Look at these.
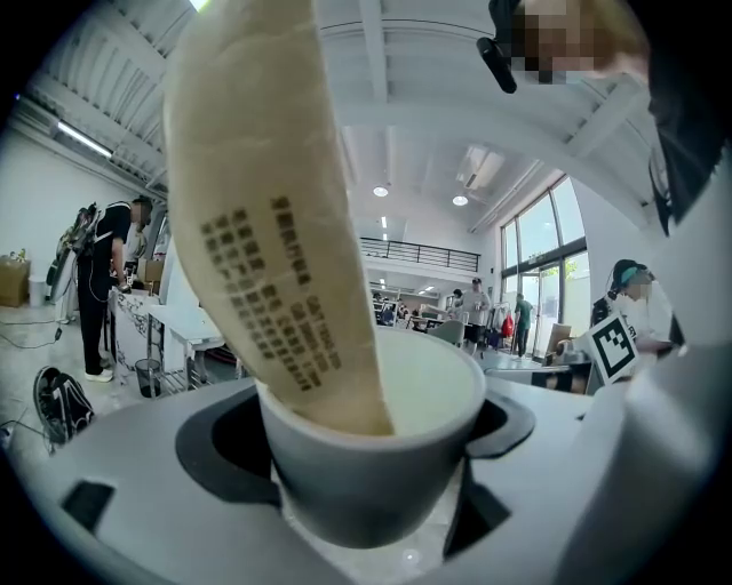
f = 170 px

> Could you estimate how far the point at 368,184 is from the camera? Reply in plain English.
Its depth is about 6.55 m.
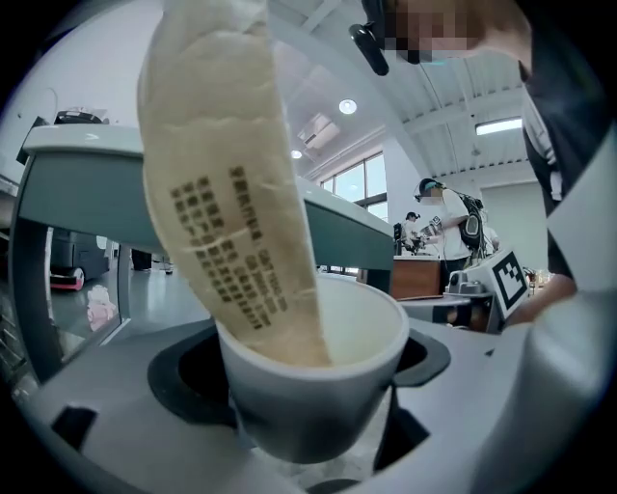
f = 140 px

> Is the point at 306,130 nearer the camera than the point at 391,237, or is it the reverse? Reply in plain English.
It looks like the point at 391,237 is nearer.
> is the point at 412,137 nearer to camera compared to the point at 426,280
no
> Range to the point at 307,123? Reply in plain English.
Somewhere near 4.35 m.
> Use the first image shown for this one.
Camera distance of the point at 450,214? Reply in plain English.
Looks like 6.24 m.
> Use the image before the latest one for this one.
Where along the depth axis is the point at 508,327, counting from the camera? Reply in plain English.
It's roughly 4.01 m from the lens.
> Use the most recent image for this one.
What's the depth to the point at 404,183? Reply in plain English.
Around 3.31 m.
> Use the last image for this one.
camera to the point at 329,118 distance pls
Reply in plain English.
It's roughly 4.08 m from the lens.
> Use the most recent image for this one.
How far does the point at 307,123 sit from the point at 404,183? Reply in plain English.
It's about 3.95 m.
